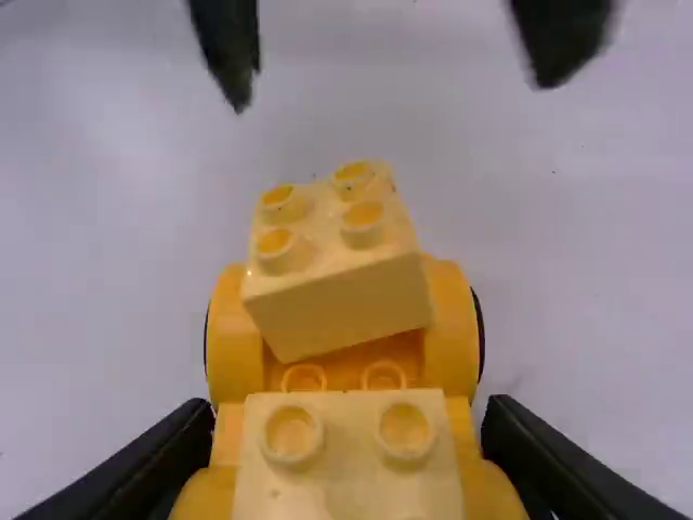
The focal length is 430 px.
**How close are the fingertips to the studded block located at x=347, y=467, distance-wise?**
I'd put it at 3.3 centimeters.

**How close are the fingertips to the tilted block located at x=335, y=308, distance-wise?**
I'd put it at 3.4 centimeters.

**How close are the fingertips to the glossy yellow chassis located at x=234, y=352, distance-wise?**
I'd put it at 3.2 centimeters.

